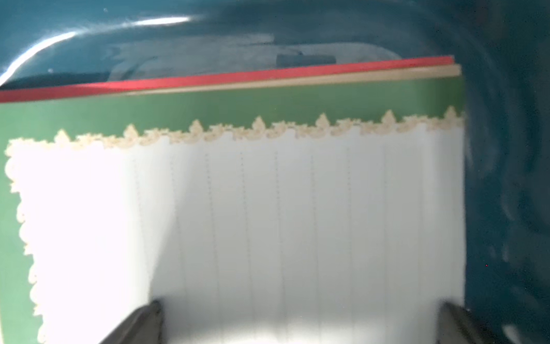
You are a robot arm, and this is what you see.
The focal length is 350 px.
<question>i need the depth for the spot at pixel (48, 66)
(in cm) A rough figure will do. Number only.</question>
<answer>9</answer>
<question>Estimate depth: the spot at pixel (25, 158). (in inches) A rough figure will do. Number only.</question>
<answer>4</answer>
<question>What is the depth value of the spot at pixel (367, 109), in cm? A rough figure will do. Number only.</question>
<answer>8</answer>
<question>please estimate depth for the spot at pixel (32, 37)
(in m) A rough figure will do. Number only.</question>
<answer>0.09</answer>
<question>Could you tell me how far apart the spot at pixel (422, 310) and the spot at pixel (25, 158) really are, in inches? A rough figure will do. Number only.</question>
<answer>4</answer>
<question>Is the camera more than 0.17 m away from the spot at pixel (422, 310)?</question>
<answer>no</answer>
